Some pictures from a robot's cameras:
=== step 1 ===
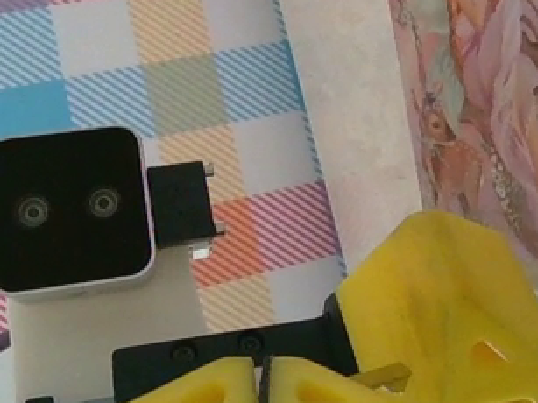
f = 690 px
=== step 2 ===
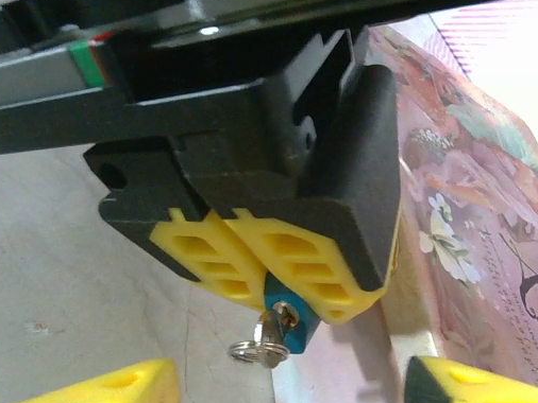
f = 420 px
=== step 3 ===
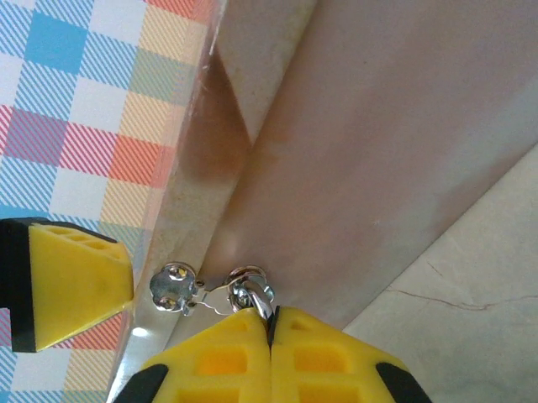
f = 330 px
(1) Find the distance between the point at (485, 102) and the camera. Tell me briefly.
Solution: Roughly 74 mm.
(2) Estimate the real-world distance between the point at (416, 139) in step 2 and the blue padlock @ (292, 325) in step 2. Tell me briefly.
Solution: 98 mm
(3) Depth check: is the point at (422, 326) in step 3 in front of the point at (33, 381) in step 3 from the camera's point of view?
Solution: yes
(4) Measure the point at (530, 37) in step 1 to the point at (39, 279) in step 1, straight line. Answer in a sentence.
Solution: My estimate is 181 mm.
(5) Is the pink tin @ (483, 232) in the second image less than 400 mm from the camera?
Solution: yes
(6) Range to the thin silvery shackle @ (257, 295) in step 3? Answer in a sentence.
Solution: It's about 91 mm away.
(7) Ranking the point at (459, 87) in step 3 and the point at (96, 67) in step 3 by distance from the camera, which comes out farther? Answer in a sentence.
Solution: The point at (96, 67) in step 3, it's more distant.
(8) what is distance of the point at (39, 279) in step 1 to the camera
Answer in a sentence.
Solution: It's roughly 175 mm from the lens.
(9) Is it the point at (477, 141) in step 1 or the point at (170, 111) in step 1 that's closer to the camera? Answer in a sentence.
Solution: The point at (477, 141) in step 1 is nearer.
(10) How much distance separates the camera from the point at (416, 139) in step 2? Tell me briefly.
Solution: Roughly 165 mm from the viewpoint.
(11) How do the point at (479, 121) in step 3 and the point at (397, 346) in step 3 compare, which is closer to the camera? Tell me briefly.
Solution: Should be the point at (479, 121) in step 3.
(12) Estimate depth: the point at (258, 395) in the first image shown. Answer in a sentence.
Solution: The depth is 81 mm.
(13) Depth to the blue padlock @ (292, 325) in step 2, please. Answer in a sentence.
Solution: It's roughly 104 mm from the lens.
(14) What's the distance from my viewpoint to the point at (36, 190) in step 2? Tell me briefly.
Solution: Looks like 159 mm.
